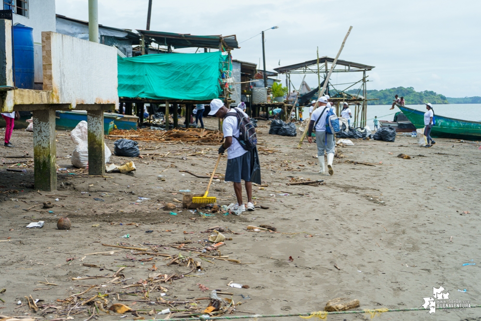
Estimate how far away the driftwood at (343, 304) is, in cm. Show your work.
Edges: (325, 306), (359, 304)
True size ≈ 28.7 cm
Apparent size = √((359 - 325)² + (306 - 304)²) = 34 px
Focal length ≈ 430 px
Depth = focal length × true size / apparent size = 430 × 28.7 / 34 = 363.0 cm
